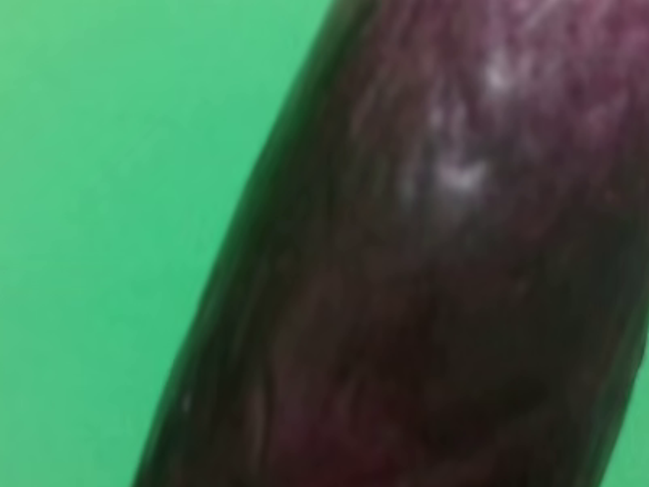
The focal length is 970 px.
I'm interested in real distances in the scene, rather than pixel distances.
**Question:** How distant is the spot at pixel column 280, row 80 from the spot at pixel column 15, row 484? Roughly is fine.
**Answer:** 0.16 meters

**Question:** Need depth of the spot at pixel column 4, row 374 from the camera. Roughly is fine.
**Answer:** 0.31 meters

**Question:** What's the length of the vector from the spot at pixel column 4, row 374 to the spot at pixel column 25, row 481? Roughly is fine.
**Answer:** 0.03 meters

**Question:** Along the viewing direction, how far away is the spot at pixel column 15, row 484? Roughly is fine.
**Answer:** 0.30 meters

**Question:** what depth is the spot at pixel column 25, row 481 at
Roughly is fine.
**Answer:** 0.30 meters

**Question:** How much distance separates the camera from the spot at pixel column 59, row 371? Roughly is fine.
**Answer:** 0.31 meters

